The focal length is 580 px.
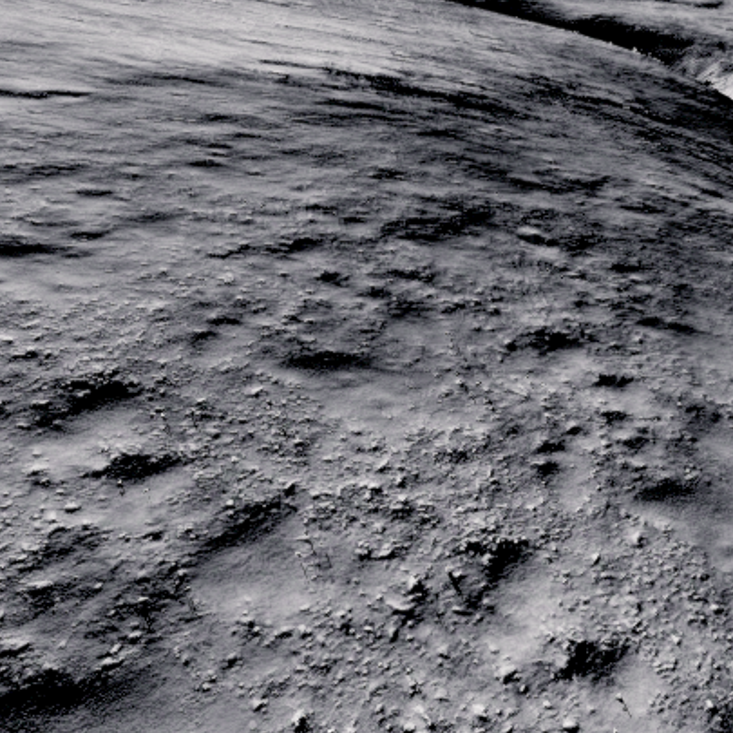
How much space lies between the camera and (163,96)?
13711mm

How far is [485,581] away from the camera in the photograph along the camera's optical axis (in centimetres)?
477

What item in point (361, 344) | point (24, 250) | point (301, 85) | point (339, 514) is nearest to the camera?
point (339, 514)

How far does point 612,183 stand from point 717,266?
442 cm

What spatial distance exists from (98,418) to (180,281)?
8.47 feet

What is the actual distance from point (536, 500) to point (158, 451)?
3601 millimetres

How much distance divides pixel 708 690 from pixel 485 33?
113ft

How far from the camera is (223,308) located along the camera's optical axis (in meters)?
7.36

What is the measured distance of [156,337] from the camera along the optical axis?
672 cm

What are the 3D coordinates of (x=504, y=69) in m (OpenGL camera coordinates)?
(5.96, 12.70, -24.41)

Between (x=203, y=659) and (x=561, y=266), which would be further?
(x=561, y=266)

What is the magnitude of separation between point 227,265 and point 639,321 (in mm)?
6437

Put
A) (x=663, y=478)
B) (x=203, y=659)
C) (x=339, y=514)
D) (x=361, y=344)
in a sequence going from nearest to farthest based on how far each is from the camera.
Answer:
(x=203, y=659)
(x=339, y=514)
(x=663, y=478)
(x=361, y=344)

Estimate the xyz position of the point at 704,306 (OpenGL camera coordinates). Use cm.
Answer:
(626, 111, -1013)

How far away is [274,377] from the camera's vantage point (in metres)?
6.52

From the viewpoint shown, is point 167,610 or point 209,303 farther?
point 209,303

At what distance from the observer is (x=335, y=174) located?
1158 cm

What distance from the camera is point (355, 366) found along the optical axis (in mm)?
6899

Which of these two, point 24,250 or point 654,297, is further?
point 654,297

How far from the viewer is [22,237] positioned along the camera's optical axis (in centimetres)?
804

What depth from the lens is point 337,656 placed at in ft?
13.6

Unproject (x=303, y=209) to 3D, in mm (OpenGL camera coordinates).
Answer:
(-1029, 2677, -10016)

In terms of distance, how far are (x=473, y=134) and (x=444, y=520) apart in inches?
526
